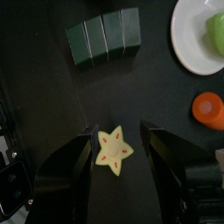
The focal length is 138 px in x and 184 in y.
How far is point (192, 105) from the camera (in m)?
0.215
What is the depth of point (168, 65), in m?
0.215
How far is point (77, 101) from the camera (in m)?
0.215
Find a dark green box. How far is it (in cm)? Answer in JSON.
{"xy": [105, 35], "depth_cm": 17.5}
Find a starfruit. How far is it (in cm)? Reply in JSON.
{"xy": [113, 149], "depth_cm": 17.8}
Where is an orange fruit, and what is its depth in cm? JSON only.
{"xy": [208, 109], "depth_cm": 19.8}
